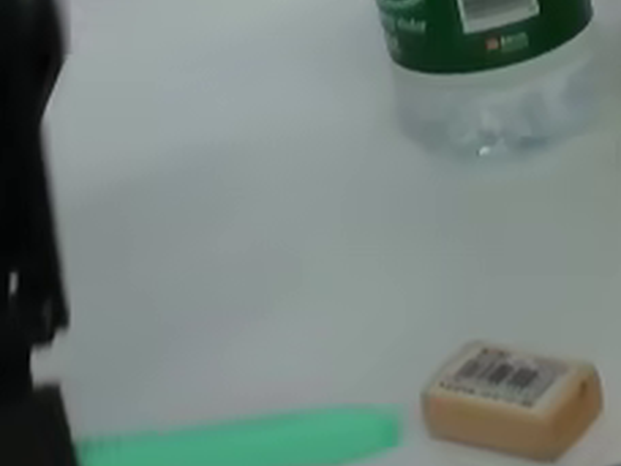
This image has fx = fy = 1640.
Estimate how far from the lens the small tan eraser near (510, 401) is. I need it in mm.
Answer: about 337 mm
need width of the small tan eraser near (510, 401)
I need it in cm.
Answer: about 2.2 cm
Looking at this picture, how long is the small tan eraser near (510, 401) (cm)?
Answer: about 3.6 cm
